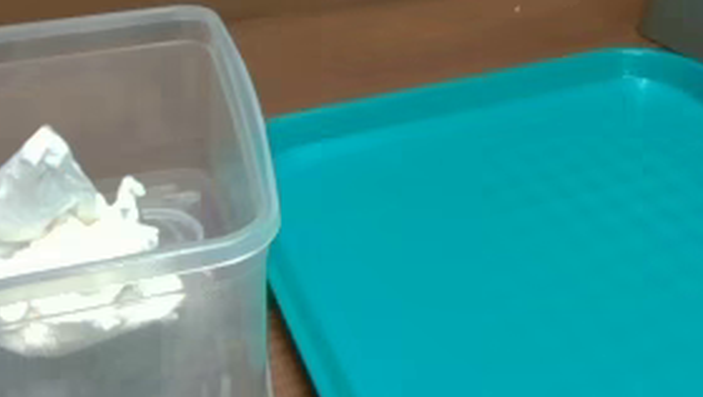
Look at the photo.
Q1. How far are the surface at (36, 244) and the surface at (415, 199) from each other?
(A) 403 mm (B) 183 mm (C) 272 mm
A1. B

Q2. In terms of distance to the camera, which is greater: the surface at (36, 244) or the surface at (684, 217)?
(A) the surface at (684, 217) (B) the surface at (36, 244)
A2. A

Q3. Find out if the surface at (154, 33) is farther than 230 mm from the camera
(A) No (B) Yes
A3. B

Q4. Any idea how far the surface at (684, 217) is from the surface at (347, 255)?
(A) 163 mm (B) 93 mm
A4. A

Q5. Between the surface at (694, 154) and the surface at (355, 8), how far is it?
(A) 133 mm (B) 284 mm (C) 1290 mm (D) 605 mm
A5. B

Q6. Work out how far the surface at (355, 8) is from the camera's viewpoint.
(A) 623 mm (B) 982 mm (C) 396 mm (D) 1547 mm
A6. A

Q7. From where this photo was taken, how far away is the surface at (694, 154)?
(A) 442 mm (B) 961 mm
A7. A

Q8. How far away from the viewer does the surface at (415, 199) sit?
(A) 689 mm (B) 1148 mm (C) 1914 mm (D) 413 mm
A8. D

